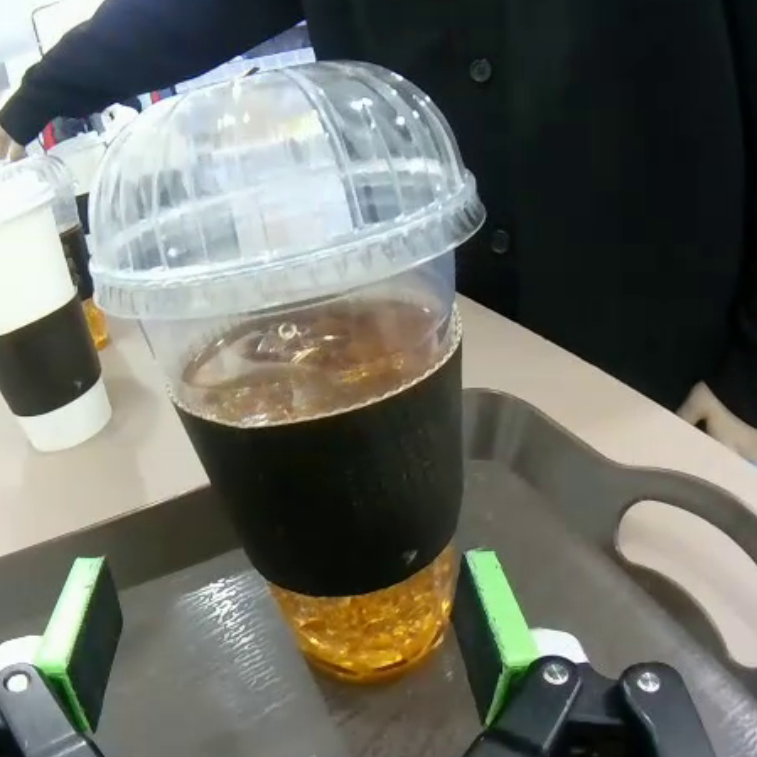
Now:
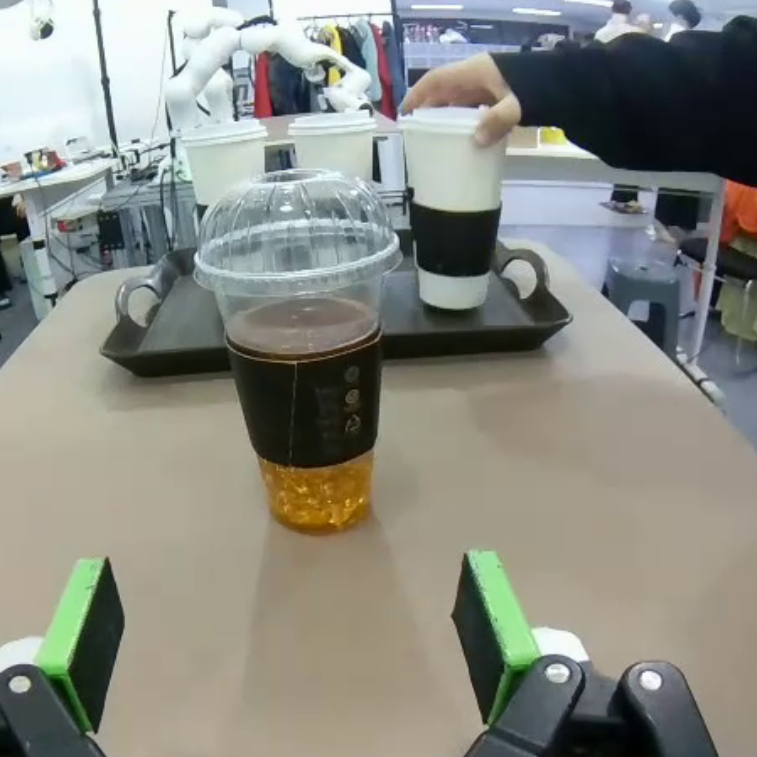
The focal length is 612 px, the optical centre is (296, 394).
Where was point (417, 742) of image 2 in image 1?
[126, 410]
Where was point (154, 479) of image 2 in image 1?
out of view
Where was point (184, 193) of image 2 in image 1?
out of view
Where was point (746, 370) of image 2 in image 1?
hidden
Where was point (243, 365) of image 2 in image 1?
moved
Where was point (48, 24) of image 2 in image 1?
out of view
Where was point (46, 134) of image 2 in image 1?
out of view
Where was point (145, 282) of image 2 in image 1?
out of view
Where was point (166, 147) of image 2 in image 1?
out of view
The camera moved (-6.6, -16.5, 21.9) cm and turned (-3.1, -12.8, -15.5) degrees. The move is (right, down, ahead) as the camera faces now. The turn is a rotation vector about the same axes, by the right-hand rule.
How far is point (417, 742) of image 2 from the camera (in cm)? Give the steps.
In image 1: (126, 410)
Lens distortion: too large to triangulate
Estimated depth ~ 20.7 cm
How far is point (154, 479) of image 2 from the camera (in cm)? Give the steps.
In image 1: out of view, so can't triangulate
Estimated depth ~ 37.2 cm
